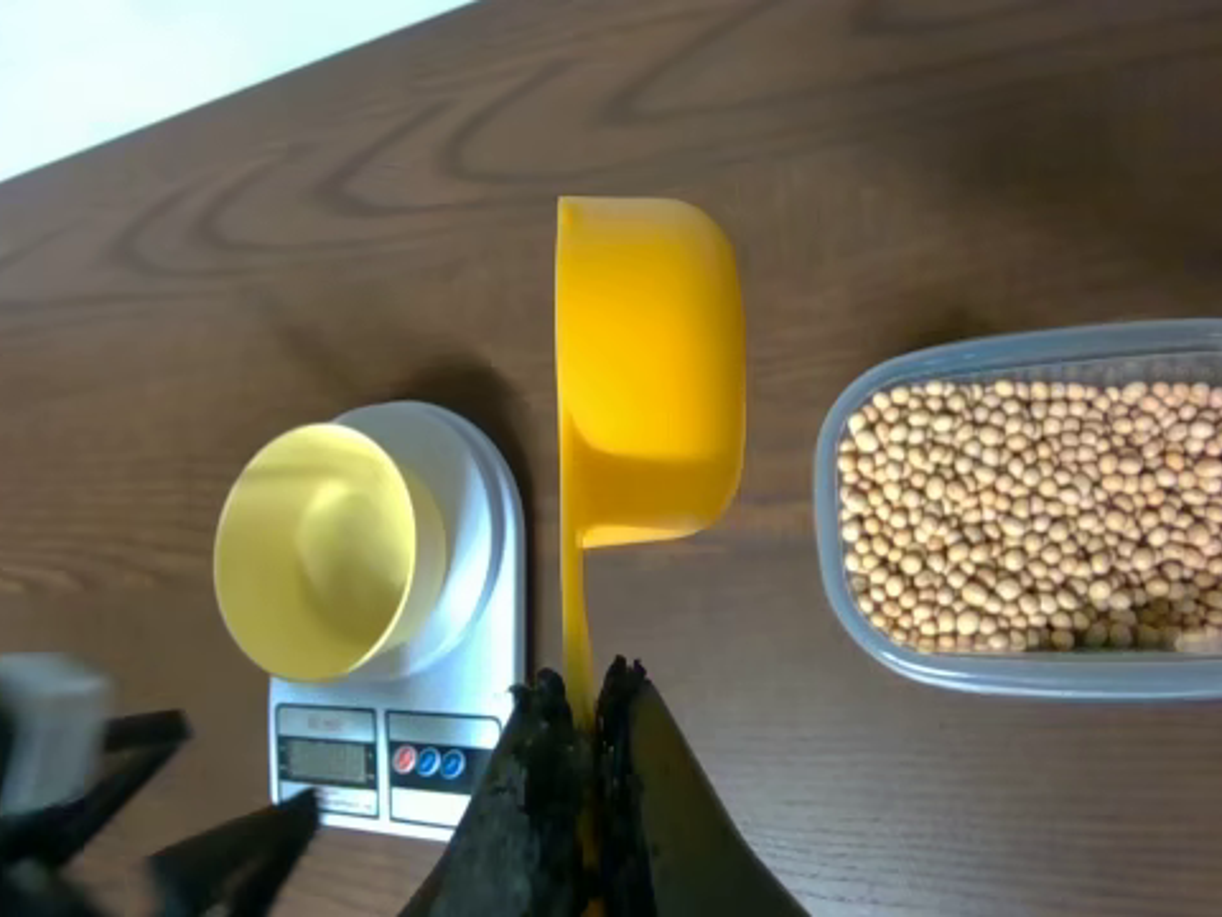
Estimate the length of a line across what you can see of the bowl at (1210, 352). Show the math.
Actual size ≈ 12.1 cm
Opposite edges: (1101, 327), (1101, 696)
Apparent size = 696 - 327 = 369 px
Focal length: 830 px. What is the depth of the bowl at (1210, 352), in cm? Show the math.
Distance = focal length · actual size / apparent size = 830 · 12.1 / 369 = 27.2 cm
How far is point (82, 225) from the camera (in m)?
0.64
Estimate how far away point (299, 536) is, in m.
0.42
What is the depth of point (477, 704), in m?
0.40
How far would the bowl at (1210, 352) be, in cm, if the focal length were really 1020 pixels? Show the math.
Distance = focal length · actual size / apparent size = 1020 · 12.1 / 369 = 33.4 cm
